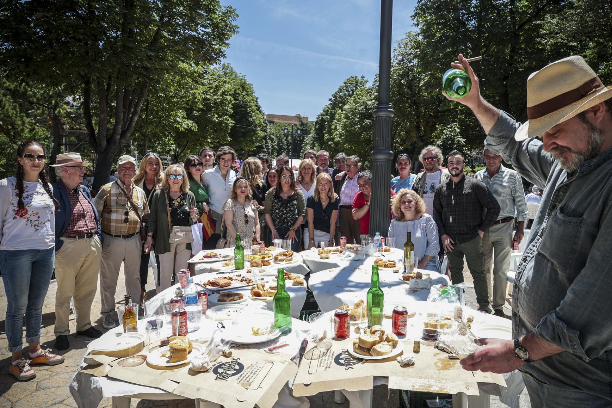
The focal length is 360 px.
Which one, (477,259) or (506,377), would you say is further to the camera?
(477,259)

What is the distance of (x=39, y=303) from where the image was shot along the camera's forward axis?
4.01 metres

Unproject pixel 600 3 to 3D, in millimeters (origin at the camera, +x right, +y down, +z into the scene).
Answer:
(9962, -6769, 11949)

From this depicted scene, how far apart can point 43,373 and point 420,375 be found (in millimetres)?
3995

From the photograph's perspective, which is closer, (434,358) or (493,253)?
(434,358)

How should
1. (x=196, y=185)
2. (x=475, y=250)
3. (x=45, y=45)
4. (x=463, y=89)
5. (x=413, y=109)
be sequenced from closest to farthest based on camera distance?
(x=463, y=89), (x=475, y=250), (x=196, y=185), (x=45, y=45), (x=413, y=109)

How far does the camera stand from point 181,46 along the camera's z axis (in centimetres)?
1324

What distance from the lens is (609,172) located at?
1254 millimetres

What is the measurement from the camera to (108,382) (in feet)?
6.40

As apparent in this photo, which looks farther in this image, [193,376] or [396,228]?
[396,228]

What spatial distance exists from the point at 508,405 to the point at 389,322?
0.84m

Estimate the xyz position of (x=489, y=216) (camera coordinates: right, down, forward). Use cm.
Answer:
(256, 18, 495)

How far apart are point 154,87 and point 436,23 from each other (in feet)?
42.1

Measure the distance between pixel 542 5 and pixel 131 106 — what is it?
1832 centimetres

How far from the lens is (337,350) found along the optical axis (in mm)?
2145

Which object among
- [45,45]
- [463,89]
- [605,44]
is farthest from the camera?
[605,44]

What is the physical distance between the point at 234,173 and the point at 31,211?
3.69 meters

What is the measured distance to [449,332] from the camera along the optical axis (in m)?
2.17

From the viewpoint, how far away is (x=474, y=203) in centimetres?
499

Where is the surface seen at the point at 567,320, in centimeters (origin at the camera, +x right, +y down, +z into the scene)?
(91, 41, 122)

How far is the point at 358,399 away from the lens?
74.8 inches

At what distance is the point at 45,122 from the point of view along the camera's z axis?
90.8 ft

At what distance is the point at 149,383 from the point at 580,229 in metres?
2.08
